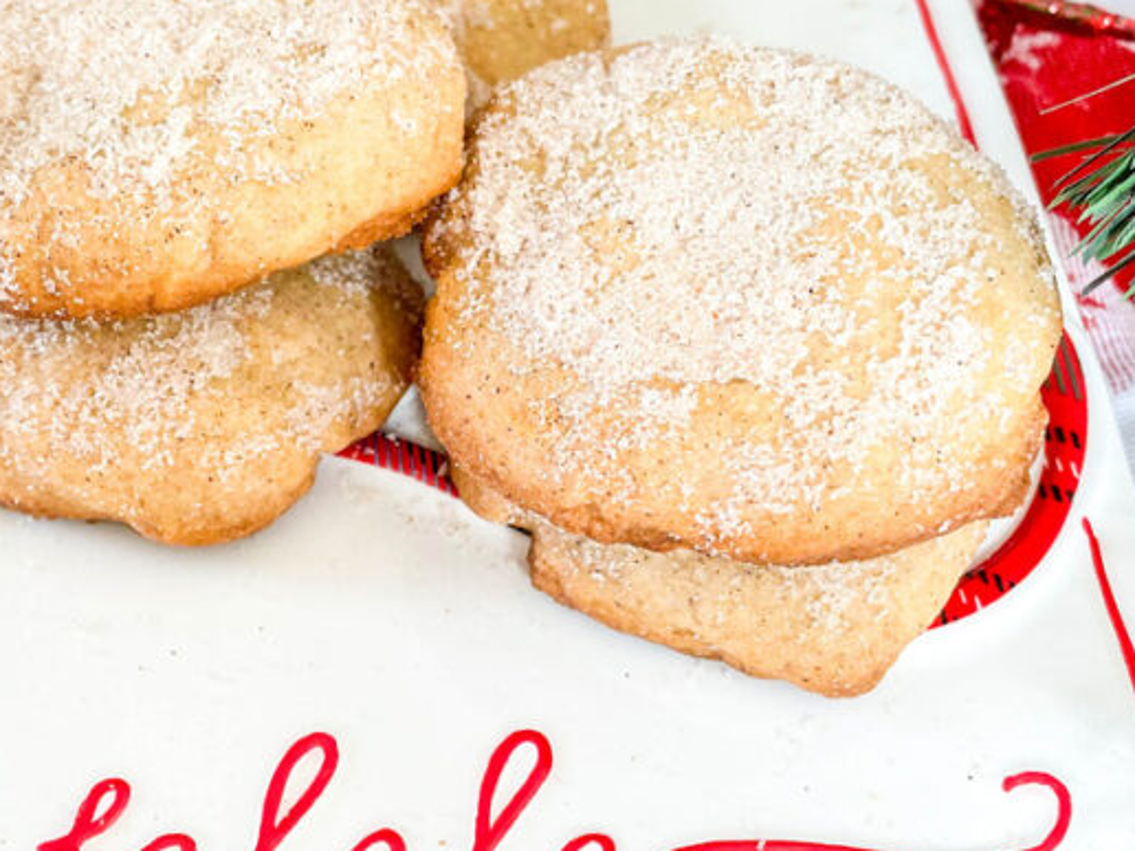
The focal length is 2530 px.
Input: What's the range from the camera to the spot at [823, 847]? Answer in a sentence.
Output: The spot at [823, 847] appears at a camera distance of 30.2 centimeters.
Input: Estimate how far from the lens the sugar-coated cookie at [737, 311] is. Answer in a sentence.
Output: The estimated depth of the sugar-coated cookie at [737, 311] from the camera is 28.8 centimeters.
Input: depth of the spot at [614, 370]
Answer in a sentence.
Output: The depth of the spot at [614, 370] is 29.0 centimeters.
